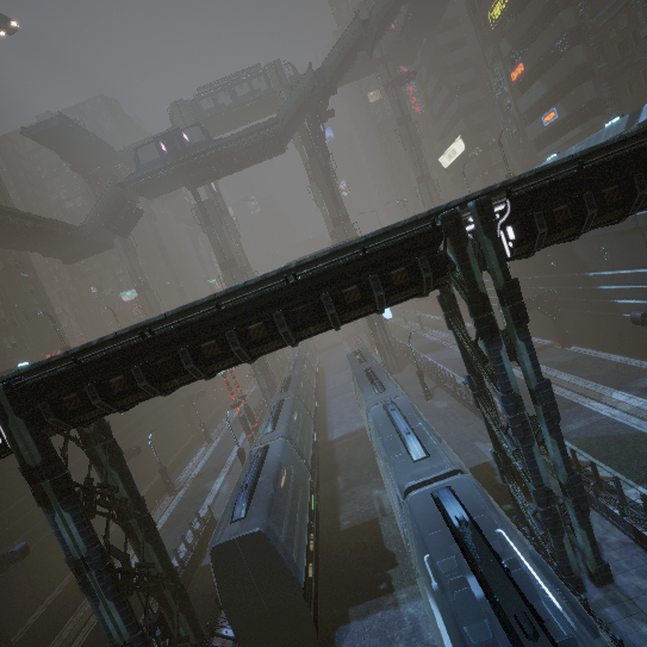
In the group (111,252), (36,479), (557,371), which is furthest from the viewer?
(111,252)

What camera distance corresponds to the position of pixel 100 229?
44.5m

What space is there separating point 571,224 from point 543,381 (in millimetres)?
4317

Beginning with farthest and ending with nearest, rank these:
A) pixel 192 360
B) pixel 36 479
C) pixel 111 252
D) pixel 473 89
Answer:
pixel 111 252, pixel 473 89, pixel 36 479, pixel 192 360

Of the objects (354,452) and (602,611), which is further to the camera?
(354,452)

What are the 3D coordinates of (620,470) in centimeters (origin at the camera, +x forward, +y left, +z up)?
(1552, -1227, -609)

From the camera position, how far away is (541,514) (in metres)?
11.0

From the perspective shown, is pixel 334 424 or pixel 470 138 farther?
pixel 470 138

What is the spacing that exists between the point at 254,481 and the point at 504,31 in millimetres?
49057

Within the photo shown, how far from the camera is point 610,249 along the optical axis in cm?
2338

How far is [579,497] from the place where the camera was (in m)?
10.9

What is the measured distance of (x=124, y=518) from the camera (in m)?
13.6

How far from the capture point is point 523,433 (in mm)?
10767

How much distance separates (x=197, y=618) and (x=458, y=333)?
1432 cm

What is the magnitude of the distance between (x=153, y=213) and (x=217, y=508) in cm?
6785

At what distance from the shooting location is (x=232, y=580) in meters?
12.6

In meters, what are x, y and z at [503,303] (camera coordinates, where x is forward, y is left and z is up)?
(10.55, -4.98, 0.54)

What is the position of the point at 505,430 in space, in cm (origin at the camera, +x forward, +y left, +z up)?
(1187, -574, -340)

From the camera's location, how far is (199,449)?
4106 centimetres

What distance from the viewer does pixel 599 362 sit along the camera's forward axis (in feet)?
84.3

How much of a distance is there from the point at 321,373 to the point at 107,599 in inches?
1993

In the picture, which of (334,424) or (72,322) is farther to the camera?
(72,322)

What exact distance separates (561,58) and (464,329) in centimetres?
3506
